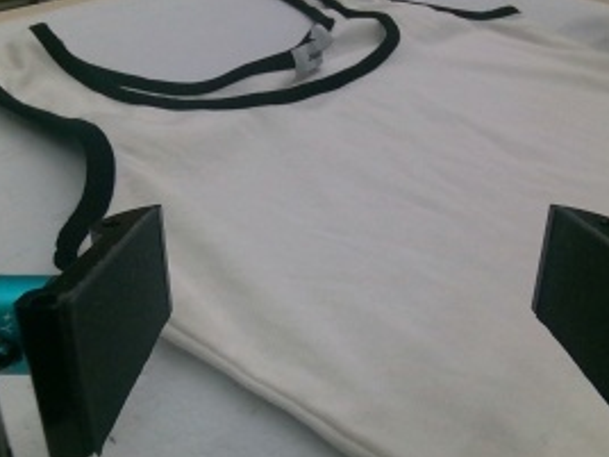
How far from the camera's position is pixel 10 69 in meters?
0.268

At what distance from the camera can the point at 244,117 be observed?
9.68 inches

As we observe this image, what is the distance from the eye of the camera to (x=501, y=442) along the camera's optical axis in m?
0.128

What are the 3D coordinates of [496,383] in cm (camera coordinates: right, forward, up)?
(5.6, 14.2, -4.5)

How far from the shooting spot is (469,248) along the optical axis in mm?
184

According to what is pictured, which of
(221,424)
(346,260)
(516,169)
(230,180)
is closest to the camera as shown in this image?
(221,424)

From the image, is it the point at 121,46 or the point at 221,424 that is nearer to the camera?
the point at 221,424

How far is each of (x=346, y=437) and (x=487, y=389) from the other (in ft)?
0.145

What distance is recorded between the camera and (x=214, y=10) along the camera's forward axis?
0.360 meters

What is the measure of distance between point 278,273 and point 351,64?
18.1 centimetres

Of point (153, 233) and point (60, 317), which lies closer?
point (60, 317)

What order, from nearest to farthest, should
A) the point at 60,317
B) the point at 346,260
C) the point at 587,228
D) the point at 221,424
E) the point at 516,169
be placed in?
the point at 60,317, the point at 587,228, the point at 221,424, the point at 346,260, the point at 516,169

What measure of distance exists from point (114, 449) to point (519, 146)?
217mm

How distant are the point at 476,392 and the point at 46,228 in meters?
0.154

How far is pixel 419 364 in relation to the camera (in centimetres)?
14.4

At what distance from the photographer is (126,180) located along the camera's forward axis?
20.0 cm

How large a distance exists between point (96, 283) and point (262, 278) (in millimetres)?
94

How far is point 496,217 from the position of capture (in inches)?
7.84

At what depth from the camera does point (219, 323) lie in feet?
0.495

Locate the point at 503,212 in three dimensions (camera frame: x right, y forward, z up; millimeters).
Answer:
(82, 202, 7)

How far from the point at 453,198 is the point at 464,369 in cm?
8.3

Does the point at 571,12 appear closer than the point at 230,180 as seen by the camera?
No

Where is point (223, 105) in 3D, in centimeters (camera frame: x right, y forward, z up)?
(-4.1, 25.1, 6.2)
